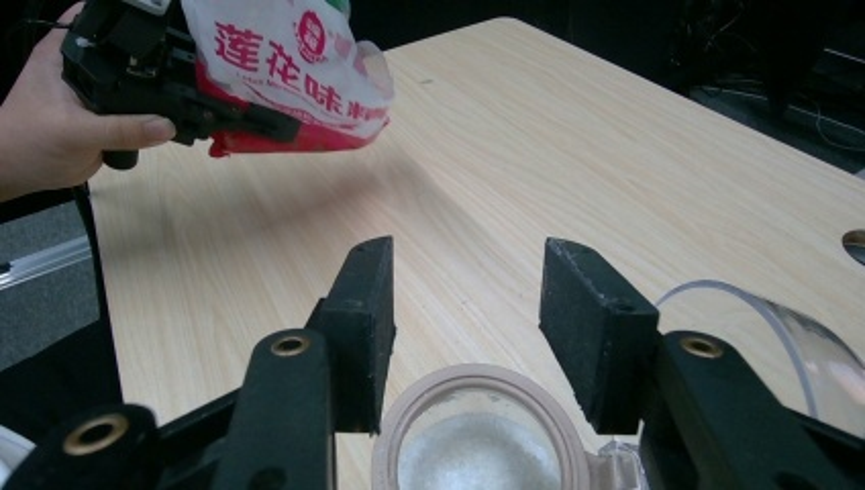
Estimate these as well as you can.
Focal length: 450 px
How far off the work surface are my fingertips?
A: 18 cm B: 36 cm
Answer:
A: 18 cm
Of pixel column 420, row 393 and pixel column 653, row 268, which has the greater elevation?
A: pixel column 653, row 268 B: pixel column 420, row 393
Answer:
B: pixel column 420, row 393
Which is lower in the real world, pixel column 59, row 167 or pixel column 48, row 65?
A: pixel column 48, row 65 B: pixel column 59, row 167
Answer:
B: pixel column 59, row 167
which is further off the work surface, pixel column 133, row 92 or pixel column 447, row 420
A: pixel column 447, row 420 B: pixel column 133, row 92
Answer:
B: pixel column 133, row 92
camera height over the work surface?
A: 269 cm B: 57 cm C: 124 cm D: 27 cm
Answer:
D: 27 cm
